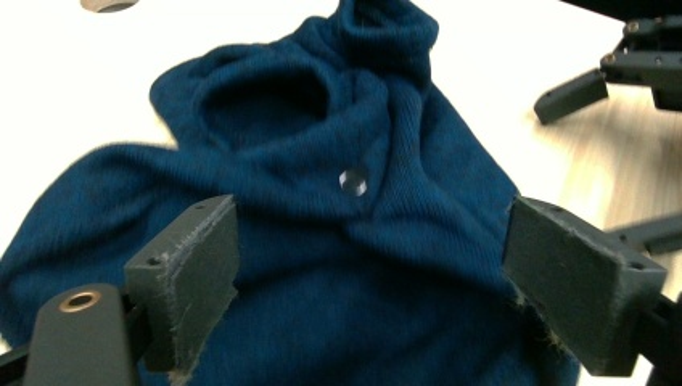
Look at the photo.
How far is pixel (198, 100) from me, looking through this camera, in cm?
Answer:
approximately 21.8 cm
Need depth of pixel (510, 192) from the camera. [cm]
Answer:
approximately 20.8 cm
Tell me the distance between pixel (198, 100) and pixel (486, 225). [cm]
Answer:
approximately 18.8 cm
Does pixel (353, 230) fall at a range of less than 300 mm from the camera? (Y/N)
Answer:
Y
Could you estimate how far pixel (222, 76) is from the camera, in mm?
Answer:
approximately 220 mm
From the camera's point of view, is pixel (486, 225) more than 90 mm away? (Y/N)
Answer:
Y
